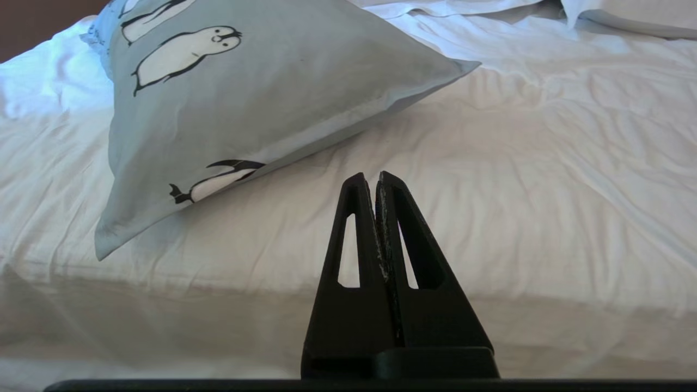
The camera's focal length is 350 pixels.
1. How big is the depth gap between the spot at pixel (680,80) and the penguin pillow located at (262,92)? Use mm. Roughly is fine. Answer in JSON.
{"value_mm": 221}
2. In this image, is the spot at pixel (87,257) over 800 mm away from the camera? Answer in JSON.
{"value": false}
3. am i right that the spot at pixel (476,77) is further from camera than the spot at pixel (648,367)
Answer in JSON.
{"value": true}
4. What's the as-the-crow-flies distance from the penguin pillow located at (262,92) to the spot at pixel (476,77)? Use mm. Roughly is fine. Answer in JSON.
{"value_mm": 395}
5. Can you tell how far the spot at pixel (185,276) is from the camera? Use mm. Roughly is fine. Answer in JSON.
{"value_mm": 342}
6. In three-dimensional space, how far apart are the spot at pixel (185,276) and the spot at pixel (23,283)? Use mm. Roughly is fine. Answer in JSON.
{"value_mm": 187}
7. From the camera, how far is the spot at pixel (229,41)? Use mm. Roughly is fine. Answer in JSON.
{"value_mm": 335}
